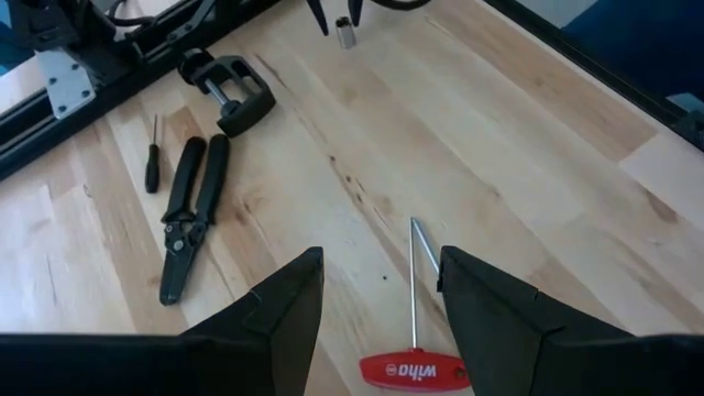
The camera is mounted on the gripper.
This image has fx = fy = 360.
Q: Of the thin silver shaft at pixel (413, 281) and the slim small screwdriver at pixel (153, 165), which is a longer way from the camera? Reply in plain English.
A: Of the two, the thin silver shaft at pixel (413, 281) and the slim small screwdriver at pixel (153, 165), the farther is the slim small screwdriver.
Q: How much further from the lens than the point at (443, 171) is the black C-clamp at pixel (226, 94)? Roughly is fine. Reply in plain English.
A: The black C-clamp at pixel (226, 94) is more remote from the camera than the point at (443, 171) by 3 in.
Q: Between the slim small screwdriver at pixel (153, 165) and the black C-clamp at pixel (226, 94), what's the distance? Roughly is fine. Reply in plain English.
A: The segment joining the slim small screwdriver at pixel (153, 165) and the black C-clamp at pixel (226, 94) has a length of 4 in.
Q: Does the point at (675, 377) appear closer to the camera than the point at (592, 231) in this picture? (yes/no)
A: yes
Q: Depth check: is the point at (688, 188) in front of the point at (77, 243) from the camera's point of view? (yes/no)
A: yes
Q: the camera and the point at (173, 242) less than 20 in apart? (yes/no)
A: yes
Q: So how far is the thin silver shaft at pixel (413, 281) from the point at (675, 377)? Roughly is fine. Reply in plain English.
A: As the crow flies, the thin silver shaft at pixel (413, 281) to the point at (675, 377) is 9 in.
